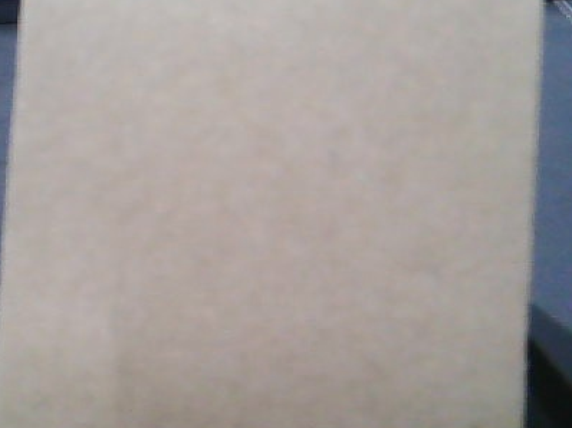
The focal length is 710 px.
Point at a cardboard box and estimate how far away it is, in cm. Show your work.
Position in the image: (268, 174)
Endpoints: (12, 133), (534, 158)
Size in the image = √((534 − 12)² + (158 − 133)²) = 523 px
Actual size ≈ 5.6 cm
Depth = focal length × actual size / size in the image = 710 × 5.6 / 523 = 7.6 cm
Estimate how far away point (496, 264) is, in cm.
7.5
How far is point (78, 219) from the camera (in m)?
0.08
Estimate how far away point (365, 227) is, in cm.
7.4
